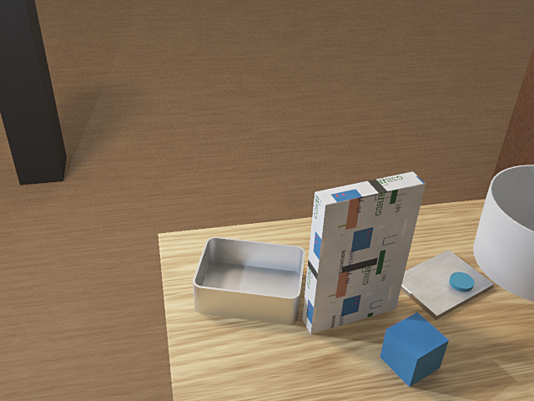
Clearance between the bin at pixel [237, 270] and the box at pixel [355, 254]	0.7 cm
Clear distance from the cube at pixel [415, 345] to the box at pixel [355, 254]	6.0 cm
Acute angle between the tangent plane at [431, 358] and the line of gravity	0°
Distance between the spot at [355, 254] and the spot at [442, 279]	23.8 cm
